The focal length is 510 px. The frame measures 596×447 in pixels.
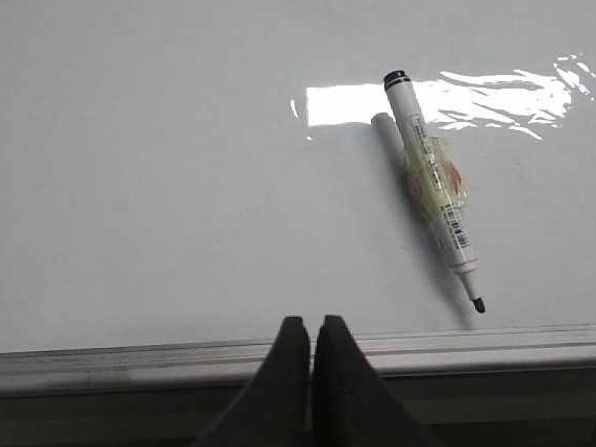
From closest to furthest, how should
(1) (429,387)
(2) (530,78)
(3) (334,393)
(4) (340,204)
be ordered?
(3) (334,393) < (1) (429,387) < (4) (340,204) < (2) (530,78)

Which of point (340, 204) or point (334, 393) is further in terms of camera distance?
point (340, 204)

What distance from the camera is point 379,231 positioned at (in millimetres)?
290

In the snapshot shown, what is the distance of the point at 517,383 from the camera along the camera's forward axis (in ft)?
0.91

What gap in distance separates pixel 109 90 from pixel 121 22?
0.152 ft

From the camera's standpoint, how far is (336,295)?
0.28 meters

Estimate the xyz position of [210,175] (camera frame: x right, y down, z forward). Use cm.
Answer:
(-5.0, -2.8, 29.6)

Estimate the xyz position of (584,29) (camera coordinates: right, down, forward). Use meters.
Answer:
(0.185, -0.125, 0.327)

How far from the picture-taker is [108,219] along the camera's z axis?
287 millimetres

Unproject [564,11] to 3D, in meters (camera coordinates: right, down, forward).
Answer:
(0.174, -0.138, 0.329)

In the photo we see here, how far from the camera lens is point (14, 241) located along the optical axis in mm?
282

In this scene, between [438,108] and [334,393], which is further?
[438,108]

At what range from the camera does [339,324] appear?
108 millimetres

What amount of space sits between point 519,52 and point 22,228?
312 millimetres

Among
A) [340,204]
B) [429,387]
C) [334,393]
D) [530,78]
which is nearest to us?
[334,393]

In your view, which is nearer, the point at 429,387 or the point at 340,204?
the point at 429,387

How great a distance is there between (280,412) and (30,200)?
0.26 m

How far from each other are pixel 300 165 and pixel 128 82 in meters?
0.11

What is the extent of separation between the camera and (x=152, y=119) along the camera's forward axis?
11.94 inches

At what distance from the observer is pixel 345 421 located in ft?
0.24

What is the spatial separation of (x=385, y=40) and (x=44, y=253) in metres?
0.23

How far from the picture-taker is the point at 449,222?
0.878ft

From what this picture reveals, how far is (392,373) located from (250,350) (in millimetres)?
74
